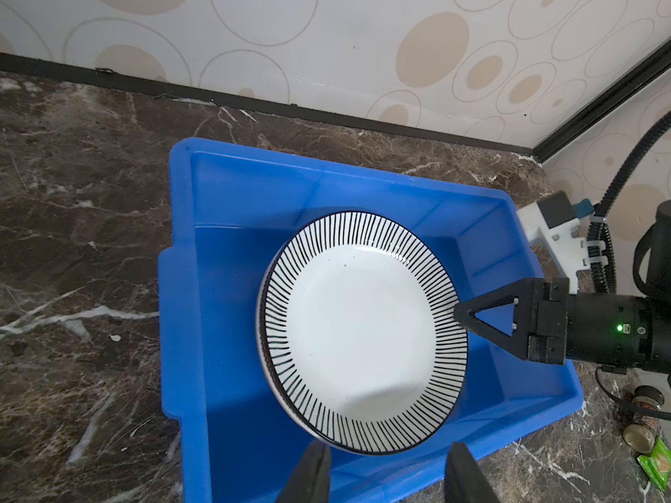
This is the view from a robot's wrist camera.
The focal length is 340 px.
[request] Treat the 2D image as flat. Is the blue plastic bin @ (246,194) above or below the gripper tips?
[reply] above
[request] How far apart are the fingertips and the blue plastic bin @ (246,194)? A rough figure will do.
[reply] 25 cm
